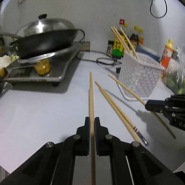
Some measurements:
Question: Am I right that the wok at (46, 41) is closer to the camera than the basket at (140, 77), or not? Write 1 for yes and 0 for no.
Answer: 0

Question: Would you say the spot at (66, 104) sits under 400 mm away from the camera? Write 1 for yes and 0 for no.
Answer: 1

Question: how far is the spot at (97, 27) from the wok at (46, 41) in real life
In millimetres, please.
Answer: 419 mm.

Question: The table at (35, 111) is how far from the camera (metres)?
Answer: 0.19 m.

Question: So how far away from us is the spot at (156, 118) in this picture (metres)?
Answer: 0.19 m.

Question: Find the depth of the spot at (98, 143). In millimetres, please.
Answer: 69 mm.

